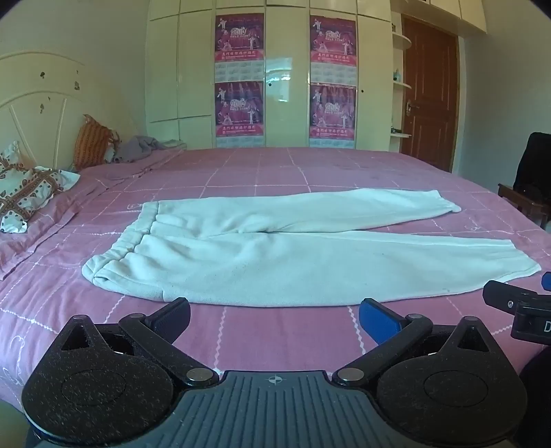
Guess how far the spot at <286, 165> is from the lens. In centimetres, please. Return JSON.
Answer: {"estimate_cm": 101.0}
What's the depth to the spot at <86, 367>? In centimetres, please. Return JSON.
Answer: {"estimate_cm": 5.4}
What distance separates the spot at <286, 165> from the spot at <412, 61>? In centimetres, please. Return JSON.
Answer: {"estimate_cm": 243.3}
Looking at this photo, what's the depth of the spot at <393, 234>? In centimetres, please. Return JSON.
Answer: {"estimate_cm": 47.9}
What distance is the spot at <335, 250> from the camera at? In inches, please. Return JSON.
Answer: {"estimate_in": 16.8}
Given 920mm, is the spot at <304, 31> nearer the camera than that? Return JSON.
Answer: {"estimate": false}
